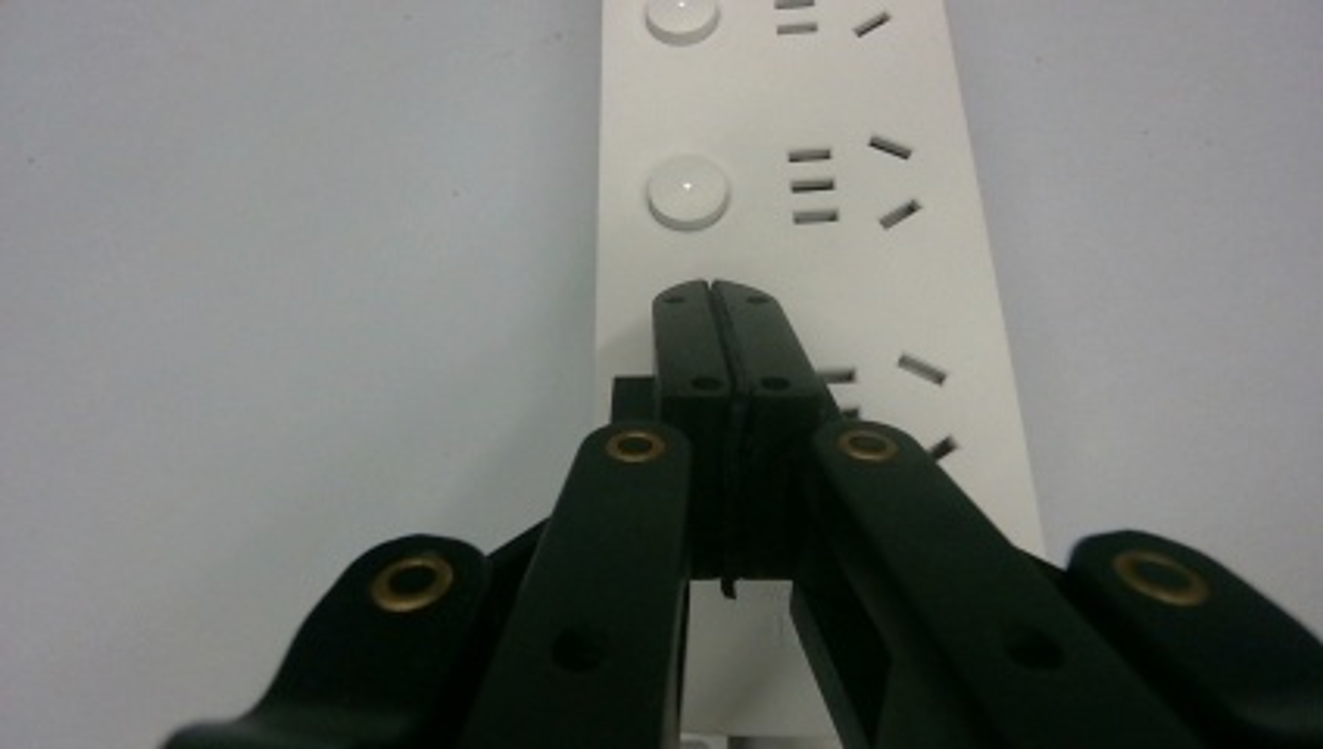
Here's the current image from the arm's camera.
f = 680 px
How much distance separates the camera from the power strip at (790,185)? About 12.7 centimeters from the camera.
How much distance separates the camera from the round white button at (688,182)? About 12.7 centimeters from the camera.
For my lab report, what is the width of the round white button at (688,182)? I'd put it at 1.5 centimeters.
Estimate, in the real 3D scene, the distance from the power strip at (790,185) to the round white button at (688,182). Straight line: 1.9 centimeters.
